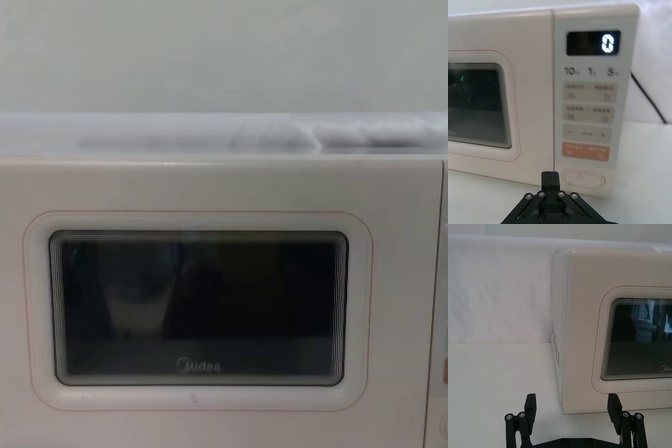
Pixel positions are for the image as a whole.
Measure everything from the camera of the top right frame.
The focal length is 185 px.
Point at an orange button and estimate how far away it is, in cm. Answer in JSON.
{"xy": [585, 152], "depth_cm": 23.7}
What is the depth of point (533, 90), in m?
0.220
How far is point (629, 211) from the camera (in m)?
0.246
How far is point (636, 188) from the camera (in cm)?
27.7
